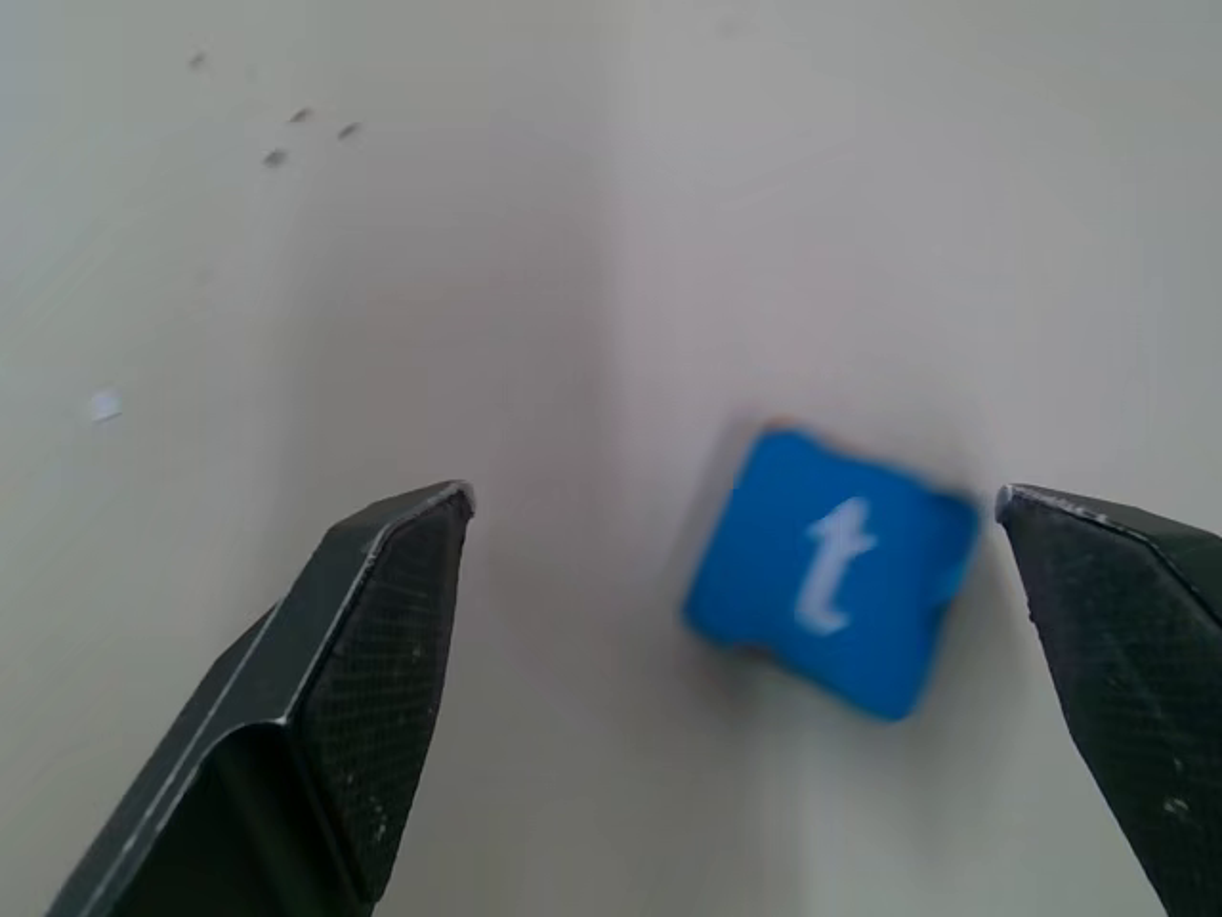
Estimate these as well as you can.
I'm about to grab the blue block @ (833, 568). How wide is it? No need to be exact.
~34 mm
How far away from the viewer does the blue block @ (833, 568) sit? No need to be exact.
~105 mm
